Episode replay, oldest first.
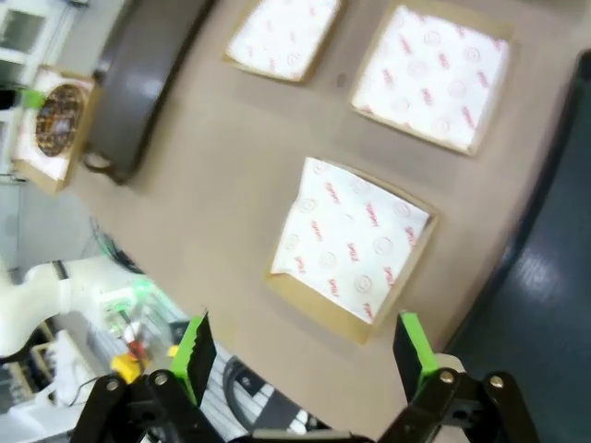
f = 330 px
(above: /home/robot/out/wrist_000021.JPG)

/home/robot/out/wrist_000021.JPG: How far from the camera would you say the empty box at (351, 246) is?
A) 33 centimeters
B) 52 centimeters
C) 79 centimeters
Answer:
A
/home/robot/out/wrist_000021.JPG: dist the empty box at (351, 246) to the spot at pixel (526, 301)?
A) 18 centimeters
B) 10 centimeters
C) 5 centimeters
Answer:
A
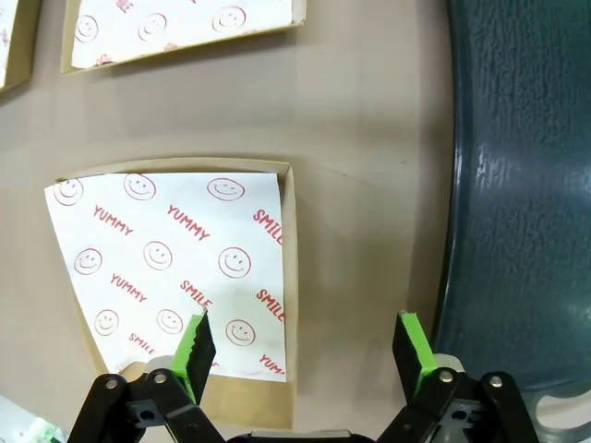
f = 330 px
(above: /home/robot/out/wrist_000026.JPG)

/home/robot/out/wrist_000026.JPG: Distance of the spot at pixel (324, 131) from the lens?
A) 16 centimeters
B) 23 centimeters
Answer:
A
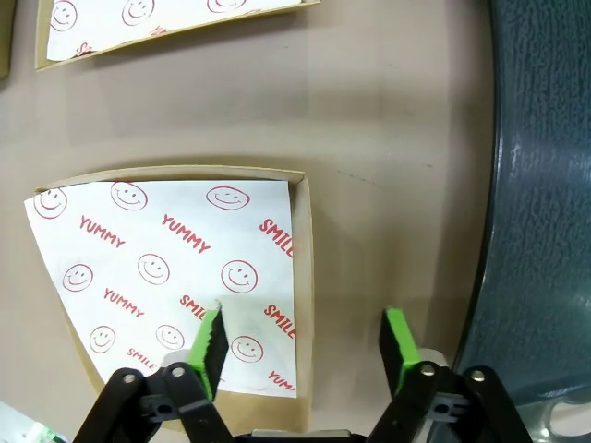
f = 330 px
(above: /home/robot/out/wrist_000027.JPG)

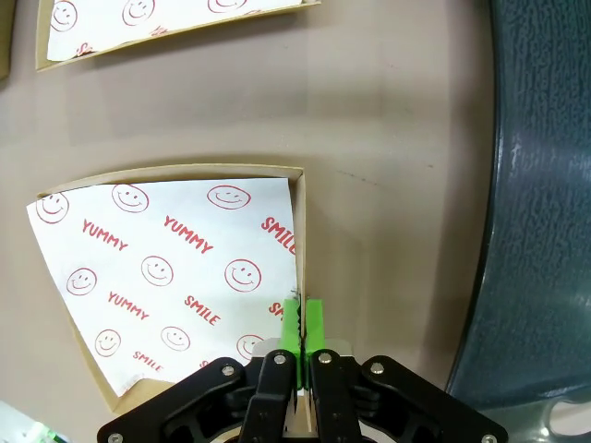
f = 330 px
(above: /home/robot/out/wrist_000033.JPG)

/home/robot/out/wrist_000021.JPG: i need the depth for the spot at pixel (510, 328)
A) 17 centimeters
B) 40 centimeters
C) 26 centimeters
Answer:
C
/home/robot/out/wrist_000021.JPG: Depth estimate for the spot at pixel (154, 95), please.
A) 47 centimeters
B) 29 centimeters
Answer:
A
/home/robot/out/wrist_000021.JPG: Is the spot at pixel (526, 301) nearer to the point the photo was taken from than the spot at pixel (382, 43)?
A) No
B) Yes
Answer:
B
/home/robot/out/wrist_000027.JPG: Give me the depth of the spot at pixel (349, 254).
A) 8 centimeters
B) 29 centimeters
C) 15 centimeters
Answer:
C
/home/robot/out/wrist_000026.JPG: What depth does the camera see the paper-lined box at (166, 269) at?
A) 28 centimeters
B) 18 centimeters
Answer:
B
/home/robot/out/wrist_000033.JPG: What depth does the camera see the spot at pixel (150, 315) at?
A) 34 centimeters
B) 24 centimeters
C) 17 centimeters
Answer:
C
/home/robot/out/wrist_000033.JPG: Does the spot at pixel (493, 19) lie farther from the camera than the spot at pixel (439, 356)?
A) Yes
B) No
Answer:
B
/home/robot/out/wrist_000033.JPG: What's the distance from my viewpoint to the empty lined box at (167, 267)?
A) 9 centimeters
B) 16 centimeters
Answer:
B
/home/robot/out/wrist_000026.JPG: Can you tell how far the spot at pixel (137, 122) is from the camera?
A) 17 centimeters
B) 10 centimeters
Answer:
A
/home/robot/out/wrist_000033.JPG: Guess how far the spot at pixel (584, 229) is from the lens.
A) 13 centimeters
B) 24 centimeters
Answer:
A
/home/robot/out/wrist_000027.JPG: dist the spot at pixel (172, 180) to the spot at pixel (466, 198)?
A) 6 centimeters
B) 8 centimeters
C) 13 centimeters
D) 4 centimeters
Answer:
C
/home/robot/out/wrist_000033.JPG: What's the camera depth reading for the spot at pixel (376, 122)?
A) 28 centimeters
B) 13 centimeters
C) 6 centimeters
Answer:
B
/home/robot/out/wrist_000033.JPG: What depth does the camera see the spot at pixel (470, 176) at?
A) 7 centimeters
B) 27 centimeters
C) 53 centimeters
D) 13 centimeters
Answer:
D
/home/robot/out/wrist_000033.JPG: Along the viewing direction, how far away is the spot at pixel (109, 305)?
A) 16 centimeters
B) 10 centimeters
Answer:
A
